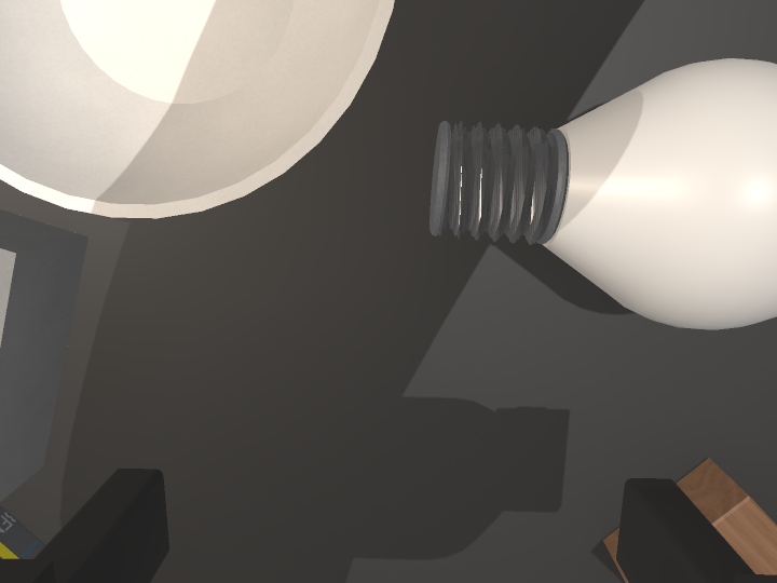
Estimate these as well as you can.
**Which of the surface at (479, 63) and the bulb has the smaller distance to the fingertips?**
The bulb.

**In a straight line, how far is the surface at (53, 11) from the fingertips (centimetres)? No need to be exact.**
15 cm.

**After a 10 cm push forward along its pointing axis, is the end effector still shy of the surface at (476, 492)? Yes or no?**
No.

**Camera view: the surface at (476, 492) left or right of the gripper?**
Right.

